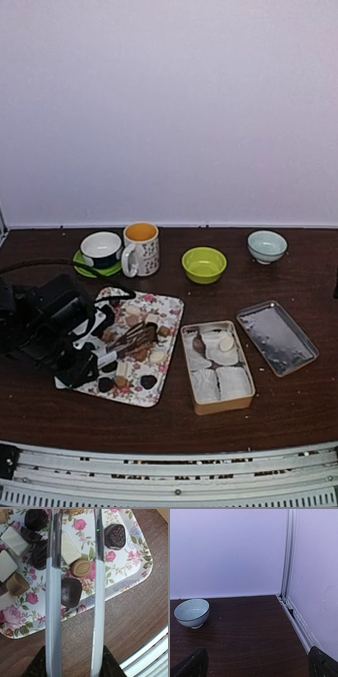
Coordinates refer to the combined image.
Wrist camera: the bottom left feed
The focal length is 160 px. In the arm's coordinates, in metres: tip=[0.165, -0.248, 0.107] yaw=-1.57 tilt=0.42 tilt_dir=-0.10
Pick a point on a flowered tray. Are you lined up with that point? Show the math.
Flowered tray: pixel (131, 556)
Going straight down, the gripper lands at: (70, 617)
Gap right in the picture: about 0.077 m
Gap up in the picture: about 0.073 m
Picture right, in the arm's axes = (cos(yaw), sin(yaw)) = (cos(-1.57), sin(-1.57)) = (0.001, -1.000)
Picture up, in the arm's axes = (-sin(yaw), cos(yaw)) = (1.000, 0.001)
Move = gap right * picture right + gap up * picture up = 0.077 * (0.001, -1.000) + 0.073 * (1.000, 0.001) = (0.073, -0.077) m
Goal = tip + move = (0.165, -0.248) + (0.073, -0.077) = (0.238, -0.325) m
Distance to move = sqrt(0.073^2 + (-0.077)^2) = 0.106 m
Lined up (within 0.02 m)? 0.106 >= 0.02, so no
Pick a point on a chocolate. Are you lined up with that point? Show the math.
Chocolate: pixel (35, 518)
Going straight down, the gripper lands at: (70, 617)
Gap right in the picture: about -0.040 m
Gap up in the picture: about 0.112 m
Picture right, in the arm's axes = (cos(yaw), sin(yaw)) = (cos(-1.57), sin(-1.57)) = (0.001, -1.000)
Picture up, in the arm's axes = (-sin(yaw), cos(yaw)) = (1.000, 0.001)
Move = gap right * picture right + gap up * picture up = -0.040 * (0.001, -1.000) + 0.112 * (1.000, 0.001) = (0.112, 0.040) m
Goal = tip + move = (0.165, -0.248) + (0.112, 0.040) = (0.277, -0.208) m
Distance to move = sqrt(0.112^2 + 0.040^2) = 0.119 m
Lined up (within 0.02 m)? 0.119 >= 0.02, so no
